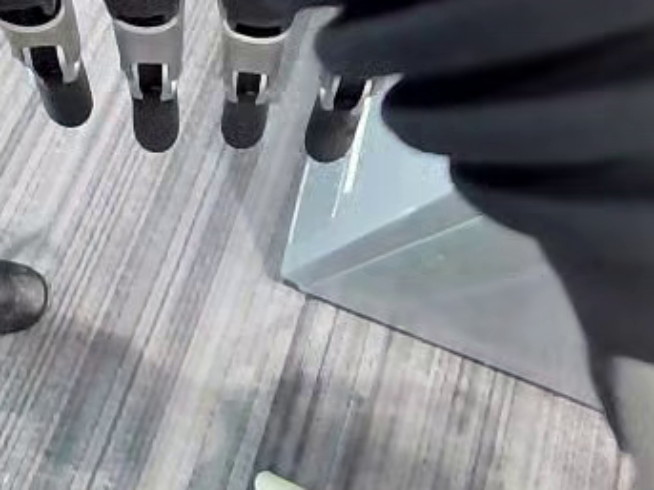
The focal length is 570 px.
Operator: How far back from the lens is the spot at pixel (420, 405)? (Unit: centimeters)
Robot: 63.5 centimetres
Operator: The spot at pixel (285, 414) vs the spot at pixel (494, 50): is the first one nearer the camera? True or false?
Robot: false
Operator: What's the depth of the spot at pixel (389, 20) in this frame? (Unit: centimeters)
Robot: 6.2 centimetres
